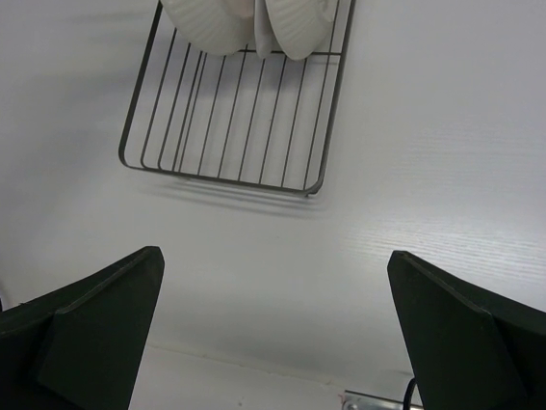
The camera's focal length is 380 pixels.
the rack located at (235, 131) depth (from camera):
21.2 inches
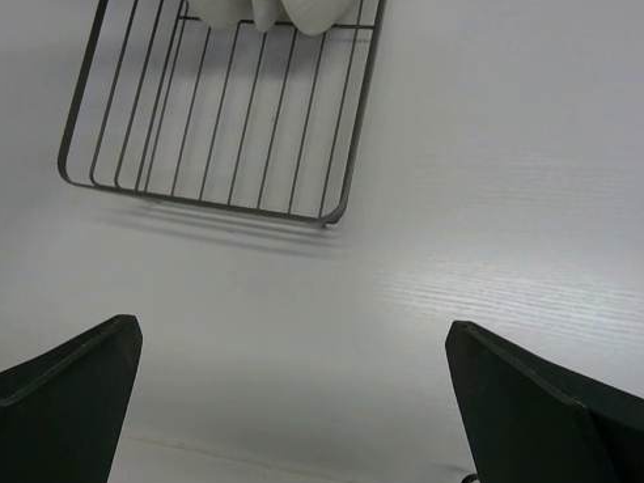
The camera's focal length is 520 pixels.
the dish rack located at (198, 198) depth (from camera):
20.1 inches
